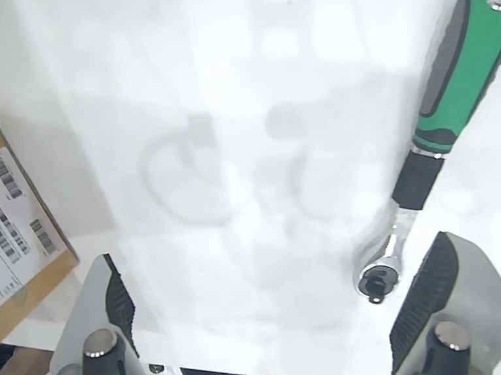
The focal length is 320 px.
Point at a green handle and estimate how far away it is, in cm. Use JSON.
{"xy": [479, 30], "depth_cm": 12.7}
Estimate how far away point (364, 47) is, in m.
0.16
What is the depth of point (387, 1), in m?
0.15
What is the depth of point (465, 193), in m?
0.20
